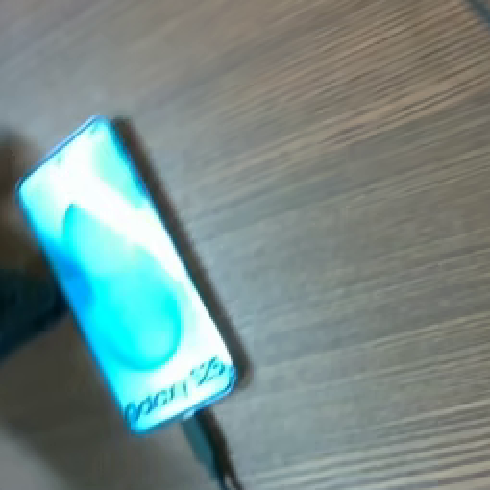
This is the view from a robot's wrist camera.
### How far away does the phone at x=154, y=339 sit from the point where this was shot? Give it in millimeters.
299 mm

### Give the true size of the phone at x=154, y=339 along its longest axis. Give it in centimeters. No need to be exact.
15 cm

